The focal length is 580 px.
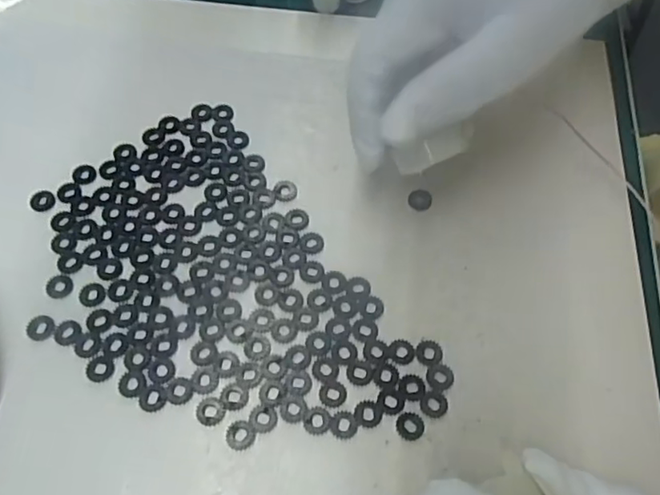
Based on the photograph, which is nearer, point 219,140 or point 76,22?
point 219,140

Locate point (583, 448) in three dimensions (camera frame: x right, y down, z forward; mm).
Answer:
(94, 75, 217)

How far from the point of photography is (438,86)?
223 mm

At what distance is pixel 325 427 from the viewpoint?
221 millimetres

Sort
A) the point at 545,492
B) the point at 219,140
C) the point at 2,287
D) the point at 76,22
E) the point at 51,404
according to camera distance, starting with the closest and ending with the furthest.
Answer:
1. the point at 545,492
2. the point at 51,404
3. the point at 2,287
4. the point at 219,140
5. the point at 76,22

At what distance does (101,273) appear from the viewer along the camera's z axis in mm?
249

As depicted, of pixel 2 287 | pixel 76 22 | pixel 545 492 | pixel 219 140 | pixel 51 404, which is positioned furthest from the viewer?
pixel 76 22

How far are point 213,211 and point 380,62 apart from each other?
0.099m

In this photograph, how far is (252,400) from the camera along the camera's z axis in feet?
0.740

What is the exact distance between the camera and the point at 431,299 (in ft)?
0.812

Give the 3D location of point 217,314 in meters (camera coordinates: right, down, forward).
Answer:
(-0.047, 0.028, 0.243)

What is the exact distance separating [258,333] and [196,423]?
0.137 ft

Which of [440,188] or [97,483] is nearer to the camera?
[97,483]

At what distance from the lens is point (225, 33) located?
0.320 metres

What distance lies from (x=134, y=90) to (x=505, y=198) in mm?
193

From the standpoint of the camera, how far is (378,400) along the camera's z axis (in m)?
0.227

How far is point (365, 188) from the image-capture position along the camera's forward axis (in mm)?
275

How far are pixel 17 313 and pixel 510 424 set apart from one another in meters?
0.202

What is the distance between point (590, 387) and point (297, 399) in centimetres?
11.7

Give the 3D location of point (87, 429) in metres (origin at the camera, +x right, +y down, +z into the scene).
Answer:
(-0.091, 0.068, 0.218)

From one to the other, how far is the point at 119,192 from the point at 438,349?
0.159 metres

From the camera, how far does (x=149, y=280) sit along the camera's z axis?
24.9 centimetres

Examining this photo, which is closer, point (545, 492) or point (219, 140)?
point (545, 492)
